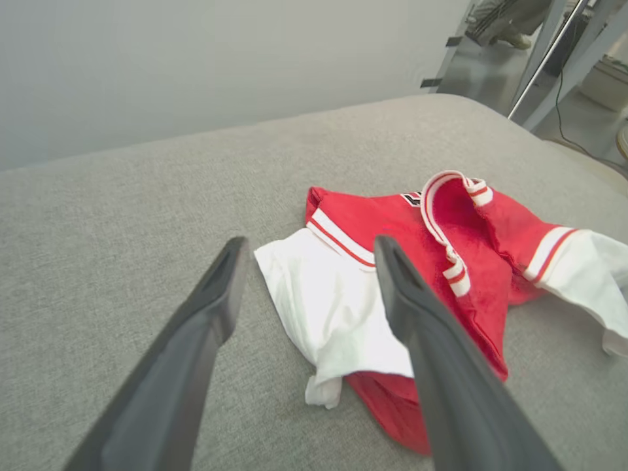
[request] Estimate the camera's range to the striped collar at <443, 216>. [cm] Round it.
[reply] 26 centimeters
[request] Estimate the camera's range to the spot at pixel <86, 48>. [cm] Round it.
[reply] 39 centimeters
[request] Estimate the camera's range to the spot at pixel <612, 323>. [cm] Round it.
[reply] 25 centimeters
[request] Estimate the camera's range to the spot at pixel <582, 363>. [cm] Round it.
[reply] 25 centimeters
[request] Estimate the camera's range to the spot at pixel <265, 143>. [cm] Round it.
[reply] 36 centimeters
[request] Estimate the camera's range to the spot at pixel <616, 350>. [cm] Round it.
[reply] 26 centimeters
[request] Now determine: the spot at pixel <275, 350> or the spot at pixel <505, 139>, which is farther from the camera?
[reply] the spot at pixel <505, 139>
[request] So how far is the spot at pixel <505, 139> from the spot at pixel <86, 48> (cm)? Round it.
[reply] 60 centimeters
